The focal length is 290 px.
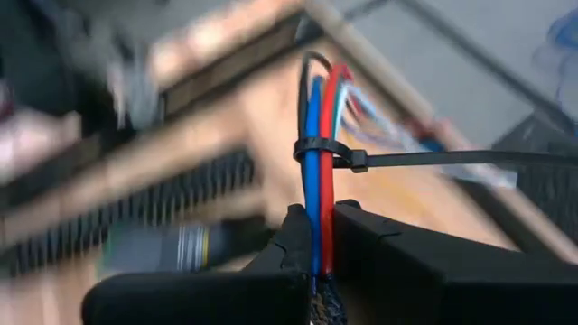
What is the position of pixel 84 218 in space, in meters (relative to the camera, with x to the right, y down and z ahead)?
(-0.302, 0.080, 0.426)

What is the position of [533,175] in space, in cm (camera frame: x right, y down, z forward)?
(49.3, 2.5, 58.6)

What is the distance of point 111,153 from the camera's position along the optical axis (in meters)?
0.467

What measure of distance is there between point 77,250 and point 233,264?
9.26 inches

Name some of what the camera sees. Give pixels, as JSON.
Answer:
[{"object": "black zip tie", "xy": [337, 151]}, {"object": "cables", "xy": [314, 181]}]

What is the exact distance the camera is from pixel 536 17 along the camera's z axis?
56.60 inches

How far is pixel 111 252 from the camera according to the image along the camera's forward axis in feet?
1.296

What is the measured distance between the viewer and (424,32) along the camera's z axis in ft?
5.015

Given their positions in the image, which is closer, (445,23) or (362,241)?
(362,241)

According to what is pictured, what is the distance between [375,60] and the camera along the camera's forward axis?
440 millimetres

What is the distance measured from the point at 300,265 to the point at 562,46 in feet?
6.187

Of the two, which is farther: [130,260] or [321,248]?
[130,260]

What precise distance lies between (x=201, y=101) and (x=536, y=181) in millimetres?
660

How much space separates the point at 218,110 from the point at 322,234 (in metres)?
0.404

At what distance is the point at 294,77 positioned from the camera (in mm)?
468

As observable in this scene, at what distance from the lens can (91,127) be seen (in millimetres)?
429

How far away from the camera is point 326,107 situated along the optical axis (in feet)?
0.382

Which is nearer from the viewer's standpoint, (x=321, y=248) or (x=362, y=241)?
(x=362, y=241)
